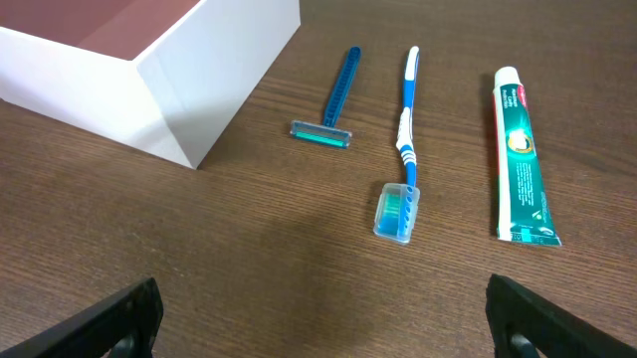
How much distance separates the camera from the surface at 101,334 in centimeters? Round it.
approximately 7 cm
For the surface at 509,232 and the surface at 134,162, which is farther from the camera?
the surface at 134,162
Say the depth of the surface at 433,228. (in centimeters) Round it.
approximately 20 cm
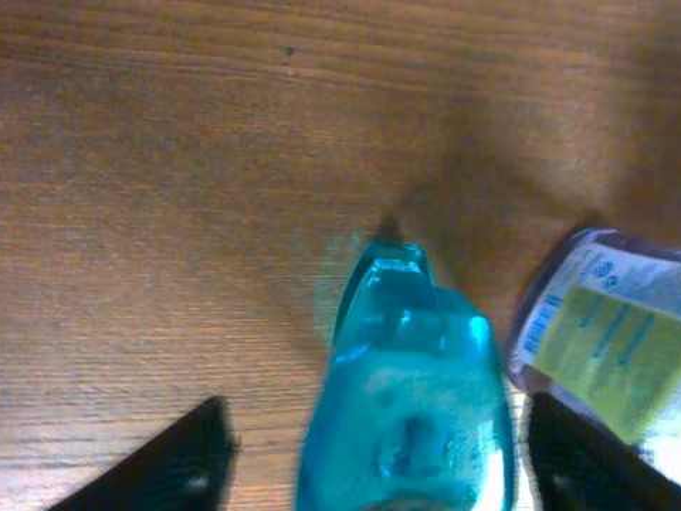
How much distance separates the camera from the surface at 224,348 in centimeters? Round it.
approximately 21 cm
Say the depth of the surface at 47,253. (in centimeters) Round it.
approximately 20 cm
